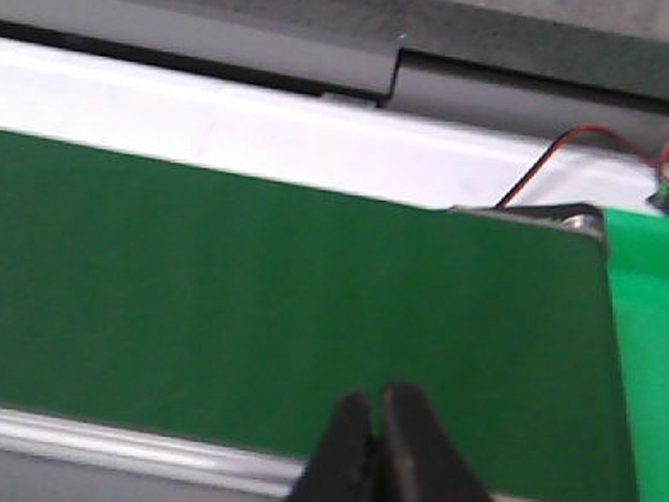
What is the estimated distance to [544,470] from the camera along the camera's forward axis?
30.2cm

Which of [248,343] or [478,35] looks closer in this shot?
[248,343]

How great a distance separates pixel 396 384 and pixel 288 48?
0.481m

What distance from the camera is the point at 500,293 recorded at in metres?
0.365

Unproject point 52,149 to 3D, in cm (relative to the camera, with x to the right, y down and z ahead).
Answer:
(-13.1, -4.7, 39.9)

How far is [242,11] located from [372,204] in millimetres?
202

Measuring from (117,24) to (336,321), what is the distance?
0.326 metres

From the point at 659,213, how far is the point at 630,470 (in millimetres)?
265

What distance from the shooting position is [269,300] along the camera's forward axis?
1.140 ft

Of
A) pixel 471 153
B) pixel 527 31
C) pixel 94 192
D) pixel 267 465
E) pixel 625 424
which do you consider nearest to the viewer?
pixel 267 465

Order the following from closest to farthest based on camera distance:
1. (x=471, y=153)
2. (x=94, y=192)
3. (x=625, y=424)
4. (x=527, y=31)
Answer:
(x=625, y=424) < (x=94, y=192) < (x=527, y=31) < (x=471, y=153)

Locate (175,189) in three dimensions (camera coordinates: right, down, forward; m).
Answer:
(-0.073, -0.028, 0.390)

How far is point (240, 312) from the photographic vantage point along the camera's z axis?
0.341m

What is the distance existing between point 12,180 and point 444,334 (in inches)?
7.92

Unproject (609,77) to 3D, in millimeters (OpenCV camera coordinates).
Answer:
(175, -110, 526)

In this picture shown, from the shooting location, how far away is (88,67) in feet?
1.886

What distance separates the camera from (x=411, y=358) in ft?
1.093

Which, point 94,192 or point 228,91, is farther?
point 228,91

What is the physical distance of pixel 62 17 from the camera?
57.1 cm

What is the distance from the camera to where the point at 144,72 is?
1.894ft

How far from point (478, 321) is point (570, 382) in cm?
4.5

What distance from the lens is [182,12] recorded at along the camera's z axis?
0.558m

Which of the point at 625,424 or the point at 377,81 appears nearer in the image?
the point at 625,424
